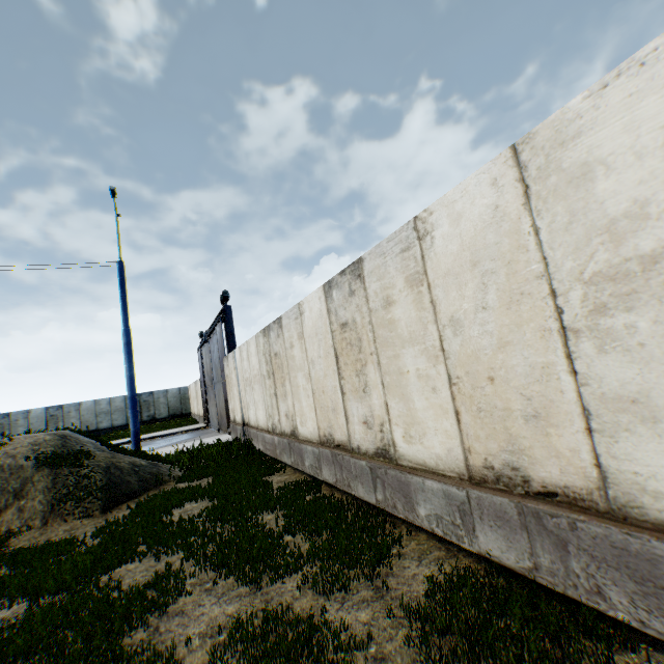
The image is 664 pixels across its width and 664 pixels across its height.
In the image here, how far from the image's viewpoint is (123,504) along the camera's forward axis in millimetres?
7582

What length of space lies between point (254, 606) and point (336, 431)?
115 inches

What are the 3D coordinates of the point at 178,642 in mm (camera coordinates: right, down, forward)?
(-1405, 2854, 3049)

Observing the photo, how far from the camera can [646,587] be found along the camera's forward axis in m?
2.18

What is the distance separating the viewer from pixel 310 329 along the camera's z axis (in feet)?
21.6

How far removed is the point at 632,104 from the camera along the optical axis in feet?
6.80

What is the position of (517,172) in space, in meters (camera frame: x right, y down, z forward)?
(1.53, -1.31, 2.74)

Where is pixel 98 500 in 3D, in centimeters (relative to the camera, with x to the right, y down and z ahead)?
(-514, 370, 729)

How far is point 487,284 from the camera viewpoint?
3070 mm

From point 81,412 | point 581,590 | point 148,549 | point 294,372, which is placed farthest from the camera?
point 81,412

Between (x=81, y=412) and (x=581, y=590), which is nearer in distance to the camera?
(x=581, y=590)

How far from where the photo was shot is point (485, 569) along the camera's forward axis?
3.17 m

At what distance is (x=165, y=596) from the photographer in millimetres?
3615

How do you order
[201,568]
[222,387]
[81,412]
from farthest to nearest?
[81,412] > [222,387] > [201,568]

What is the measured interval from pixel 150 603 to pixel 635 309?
5.11 m

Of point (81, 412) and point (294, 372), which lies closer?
point (294, 372)

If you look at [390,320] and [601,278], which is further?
[390,320]

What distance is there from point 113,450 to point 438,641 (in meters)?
9.75

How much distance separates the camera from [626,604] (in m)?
2.29

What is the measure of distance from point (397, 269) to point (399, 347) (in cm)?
98

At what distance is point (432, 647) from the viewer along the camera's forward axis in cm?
255

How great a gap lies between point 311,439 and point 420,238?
488cm

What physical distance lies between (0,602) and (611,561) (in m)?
6.81
